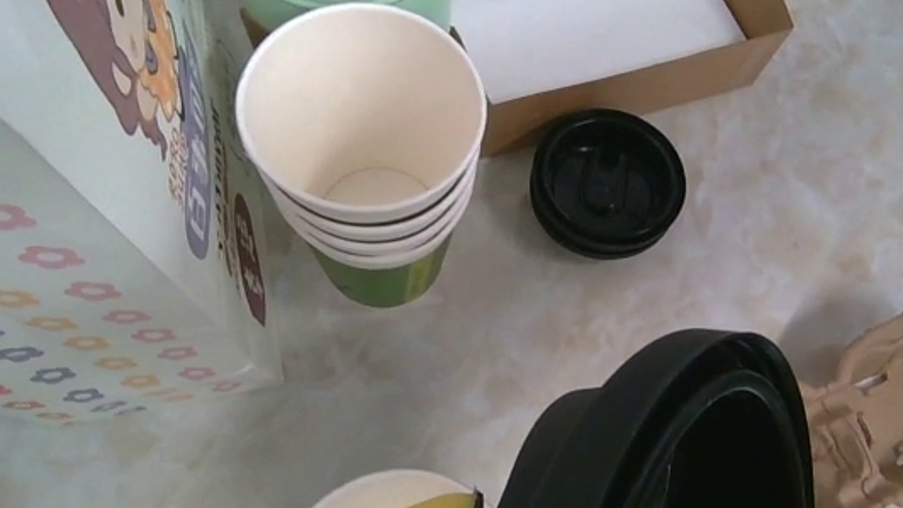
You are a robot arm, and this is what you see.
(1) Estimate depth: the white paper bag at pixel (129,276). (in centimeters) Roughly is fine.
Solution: The z-distance from the camera to the white paper bag at pixel (129,276) is 19 cm.
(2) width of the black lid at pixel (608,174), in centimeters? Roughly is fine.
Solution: The black lid at pixel (608,174) is roughly 9 cm across.
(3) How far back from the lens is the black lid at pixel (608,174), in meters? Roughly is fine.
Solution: The distance from the camera to the black lid at pixel (608,174) is 0.40 m.
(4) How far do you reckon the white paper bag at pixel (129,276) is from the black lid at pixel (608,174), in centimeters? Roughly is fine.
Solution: The straight-line distance between the white paper bag at pixel (129,276) and the black lid at pixel (608,174) is 27 cm.
